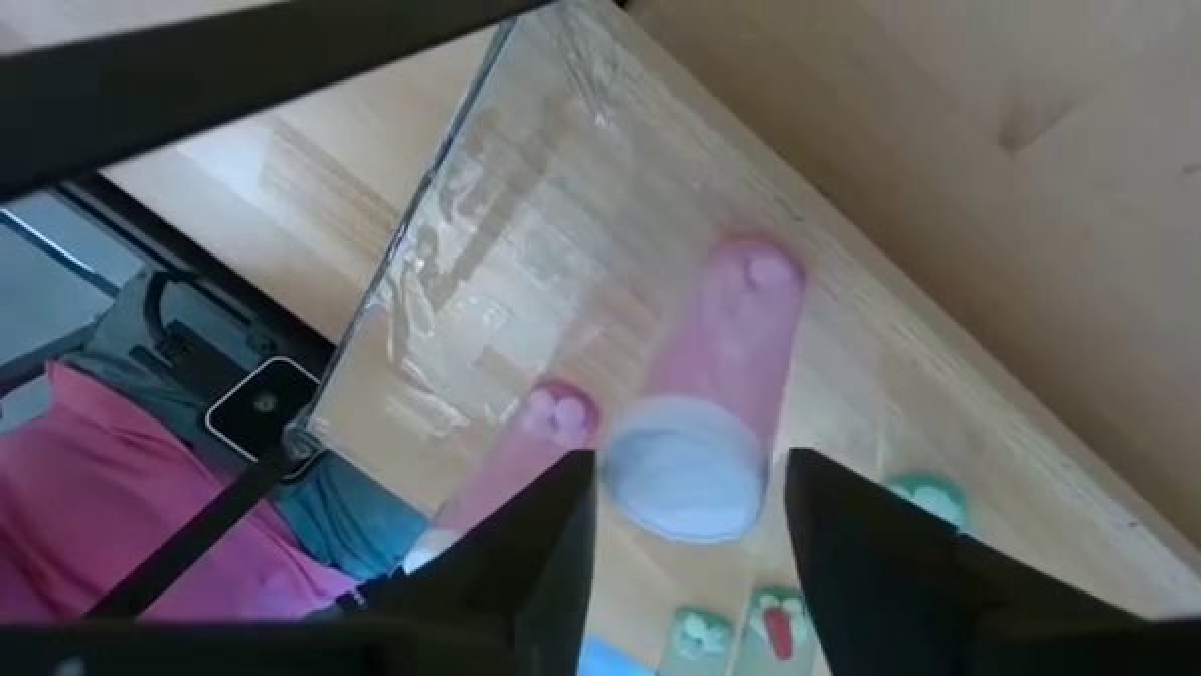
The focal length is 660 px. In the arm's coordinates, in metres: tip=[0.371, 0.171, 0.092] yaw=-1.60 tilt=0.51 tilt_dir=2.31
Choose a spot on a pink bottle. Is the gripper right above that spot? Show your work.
Pink bottle: at (693, 453)
Where the gripper would land: (708, 471)
Gap right in the image ≈ -0.002 m
Gap up in the image ≈ 0.007 m
Image right, in the arm's axes = (cos(yaw), sin(yaw)) = (cos(-1.60), sin(-1.60)) = (-0.029, -1.000)
Image up, in the arm's axes = (-sin(yaw), cos(yaw)) = (1.000, -0.029)
Move = gap right * image right + gap up * image up = -0.002 * (-0.029, -1.000) + 0.007 * (1.000, -0.029) = (0.007, 0.002) m
New position = tip + move = (0.371, 0.171) + (0.007, 0.002) = (0.378, 0.173) m
Length of the move = sqrt(0.007^2 + 0.002^2) = 0.007 m
Lined up (within 0.02 m)? 0.007 < 0.02, so yes
